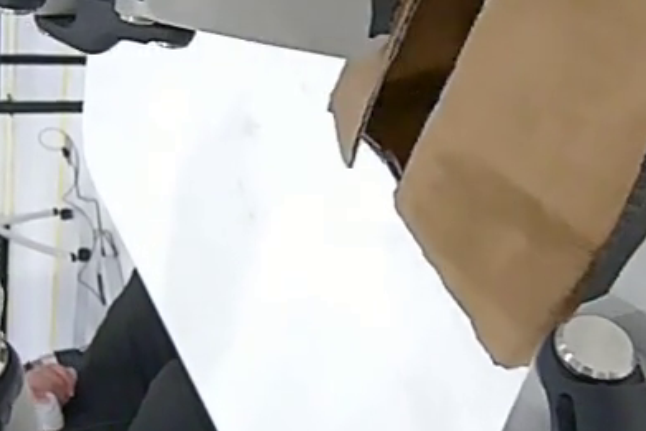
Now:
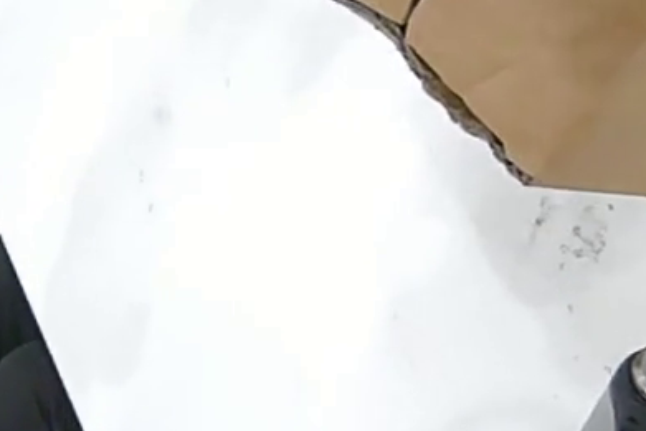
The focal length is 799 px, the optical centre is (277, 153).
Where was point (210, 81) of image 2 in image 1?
[287, 89]
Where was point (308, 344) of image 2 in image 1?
[401, 336]
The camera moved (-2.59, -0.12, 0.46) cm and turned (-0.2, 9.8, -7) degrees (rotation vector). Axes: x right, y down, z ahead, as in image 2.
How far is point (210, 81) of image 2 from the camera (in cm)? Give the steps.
Same point in image 1: (287, 89)
Lens distortion: small
Corrected for the turn = (287, 89) rotated by (0.2, -9.8, 7) degrees = (158, 79)
Shift in x = 158 - 210 = -52 px
Pixels from centre = 158 - 277 = -119 px
Depth = (focal length * move right - pixels from centre * move ahead) / shift = (799 * (-2.59) - (-119) * 0.46) / (-52) = (-2069.41 - (-54.74)) / (-52) = -2014.67 / (-52) = 38.7 cm
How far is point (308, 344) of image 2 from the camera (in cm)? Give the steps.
Same point in image 1: (401, 336)
Lens distortion: small
Corrected for the turn = (401, 336) rotated by (0.2, -9.8, 7) degrees = (241, 337)
Shift in x = 241 - 308 = -67 px
Pixels from centre = 241 - 277 = -36 px
Depth = (focal length * move right - pixels from centre * move ahead) / shift = (799 * (-2.59) - (-36) * 0.46) / (-67) = (-2069.41 - (-16.56)) / (-67) = -2052.85 / (-67) = 30.6 cm
